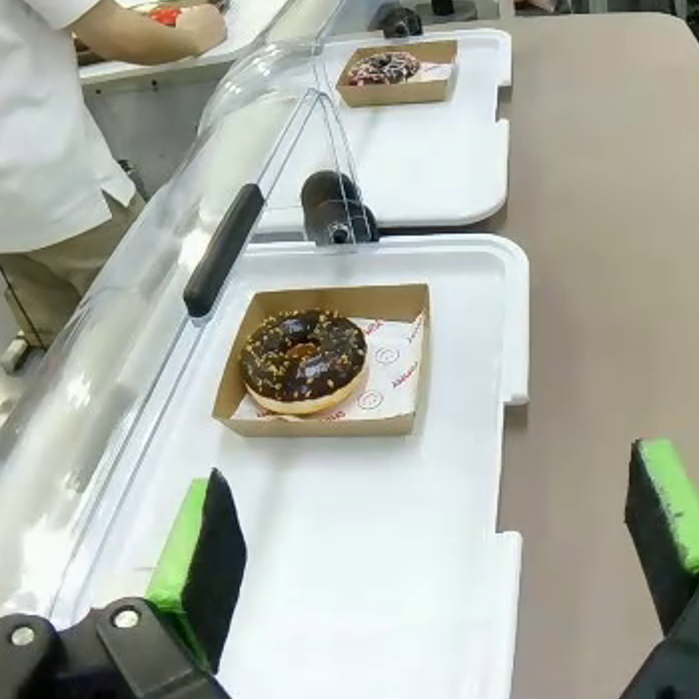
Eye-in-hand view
* **width of the cardboard box at (396,304) in scene (mm):** 147
* **the chocolate donut at (302,362) breadth (mm):** 91
* **the cardboard box at (396,304) / the chocolate donut at (302,362) distance (mm):** 97
